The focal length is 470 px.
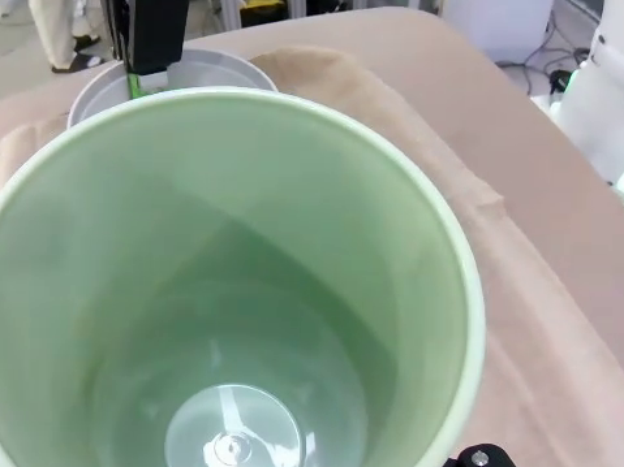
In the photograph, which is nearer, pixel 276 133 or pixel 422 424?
pixel 422 424

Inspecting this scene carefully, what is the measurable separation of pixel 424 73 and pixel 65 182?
38.1cm

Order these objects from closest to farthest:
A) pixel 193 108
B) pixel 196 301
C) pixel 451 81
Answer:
pixel 193 108 → pixel 196 301 → pixel 451 81

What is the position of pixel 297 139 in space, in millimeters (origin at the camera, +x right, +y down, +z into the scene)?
(-3, -23, 112)

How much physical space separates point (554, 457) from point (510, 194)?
0.626ft

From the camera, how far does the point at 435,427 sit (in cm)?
7.7

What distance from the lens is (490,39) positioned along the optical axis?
188.1 centimetres

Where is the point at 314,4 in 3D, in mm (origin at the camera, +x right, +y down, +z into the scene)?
(27, -992, 1890)

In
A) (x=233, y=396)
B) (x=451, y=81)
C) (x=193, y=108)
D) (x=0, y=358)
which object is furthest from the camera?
(x=451, y=81)

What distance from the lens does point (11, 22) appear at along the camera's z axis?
7.694 feet

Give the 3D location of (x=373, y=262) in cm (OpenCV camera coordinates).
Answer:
(1.6, 0.7, 11.9)

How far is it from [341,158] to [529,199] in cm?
26.3

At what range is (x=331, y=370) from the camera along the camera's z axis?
5.84 inches

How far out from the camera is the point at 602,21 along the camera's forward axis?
1.393 feet

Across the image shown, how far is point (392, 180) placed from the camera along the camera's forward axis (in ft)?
0.34

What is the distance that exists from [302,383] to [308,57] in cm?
30.1

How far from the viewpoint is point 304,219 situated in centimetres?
12.6

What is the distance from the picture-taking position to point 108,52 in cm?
200.7

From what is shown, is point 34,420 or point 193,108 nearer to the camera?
point 34,420

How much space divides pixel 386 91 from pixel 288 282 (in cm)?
29.2

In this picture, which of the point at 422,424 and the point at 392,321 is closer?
the point at 422,424

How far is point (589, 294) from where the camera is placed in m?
0.28

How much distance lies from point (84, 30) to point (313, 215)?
2.57m
